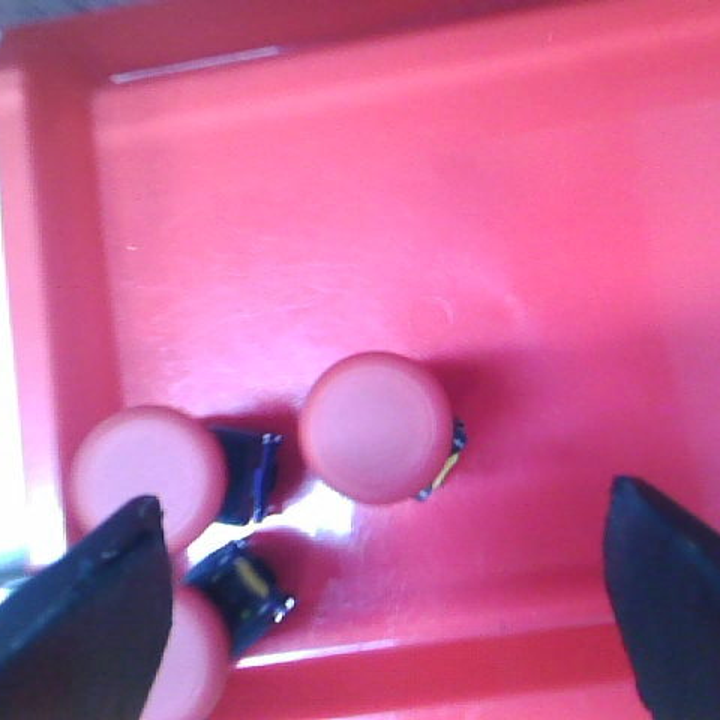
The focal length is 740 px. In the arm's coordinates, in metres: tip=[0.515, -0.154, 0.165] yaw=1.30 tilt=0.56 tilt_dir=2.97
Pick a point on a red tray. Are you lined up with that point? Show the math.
Red tray: at (585, 206)
Going straight down, the gripper lands at: (422, 515)
Offset right in the image ~ 0.060 m
Offset up in the image ~ 0.105 m
Image right, in the arm's axes = (cos(yaw), sin(yaw)) = (cos(1.30), sin(1.30)) = (0.267, 0.964)
Image up, in the arm's axes = (-sin(yaw), cos(yaw)) = (-0.964, 0.267)
Move = offset right * image right + offset up * image up = 0.060 * (0.267, 0.964) + 0.105 * (-0.964, 0.267) = (-0.085, 0.086) m
New position = tip + move = (0.515, -0.154) + (-0.085, 0.086) = (0.430, -0.068) m
Distance to move = sqrt((-0.085)**2 + 0.086**2) = 0.121 m
Lined up (within 0.02 m)? 0.121 >= 0.02, so no
